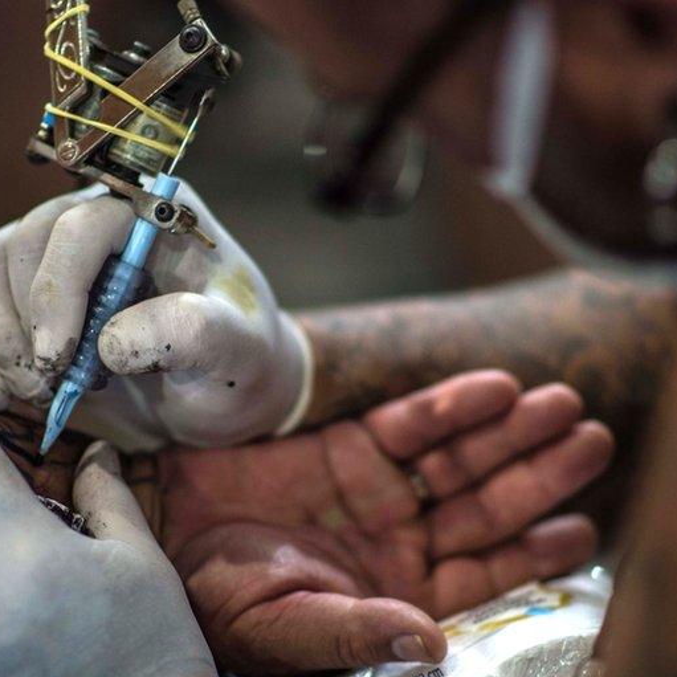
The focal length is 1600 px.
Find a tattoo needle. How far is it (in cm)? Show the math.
Location: (113, 301)
Opposite edges: (44, 452), (206, 94)
Span in the image = √((206 − 44)² + (452 − 94)²) = 393 px
Actual span ≈ 13.3 cm
Depth = focal length × actual span ÷ span in the image = 1600 × 13.3 ÷ 393 = 54.1 cm
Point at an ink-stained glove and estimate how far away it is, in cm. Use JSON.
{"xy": [153, 343], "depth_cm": 53.3}
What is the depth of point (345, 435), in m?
0.684
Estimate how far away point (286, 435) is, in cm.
67.1
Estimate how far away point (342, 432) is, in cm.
68.5
